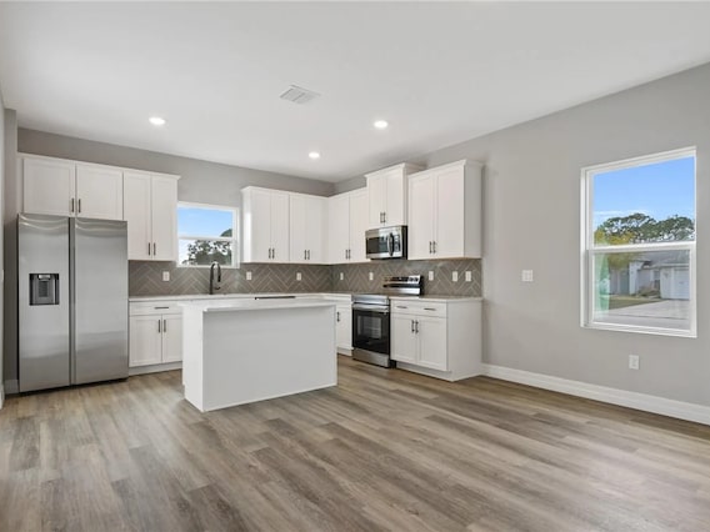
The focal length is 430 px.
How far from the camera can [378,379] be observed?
4.82m

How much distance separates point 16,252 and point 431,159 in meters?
4.68

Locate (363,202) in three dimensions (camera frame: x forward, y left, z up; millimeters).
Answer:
(6417, -124, 936)

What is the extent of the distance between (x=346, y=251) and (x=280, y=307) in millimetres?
2865

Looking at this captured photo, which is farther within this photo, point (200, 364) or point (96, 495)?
point (200, 364)

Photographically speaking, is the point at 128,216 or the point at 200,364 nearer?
the point at 200,364

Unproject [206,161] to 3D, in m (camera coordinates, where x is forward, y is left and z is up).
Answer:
(6.19, 2.09, 1.48)

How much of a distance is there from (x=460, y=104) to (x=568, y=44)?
3.96 feet

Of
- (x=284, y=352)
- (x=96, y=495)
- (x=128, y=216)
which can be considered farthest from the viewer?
(x=128, y=216)

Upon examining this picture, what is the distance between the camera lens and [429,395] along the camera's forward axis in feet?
13.6

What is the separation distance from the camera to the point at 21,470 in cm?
261

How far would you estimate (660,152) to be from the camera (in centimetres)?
353

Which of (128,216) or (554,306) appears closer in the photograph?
(554,306)

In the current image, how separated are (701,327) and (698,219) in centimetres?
85

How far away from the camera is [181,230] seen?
6.06 m

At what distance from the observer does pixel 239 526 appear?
2.01 m

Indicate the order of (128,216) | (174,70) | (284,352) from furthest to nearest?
(128,216) → (284,352) → (174,70)

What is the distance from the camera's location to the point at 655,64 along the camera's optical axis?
3269mm

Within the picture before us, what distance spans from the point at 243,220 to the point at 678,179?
17.3 ft

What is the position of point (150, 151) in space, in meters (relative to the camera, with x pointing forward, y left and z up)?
(5.69, 2.64, 1.48)

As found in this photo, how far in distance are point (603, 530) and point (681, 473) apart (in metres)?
0.92

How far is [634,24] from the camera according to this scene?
9.03ft

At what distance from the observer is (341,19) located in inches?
109
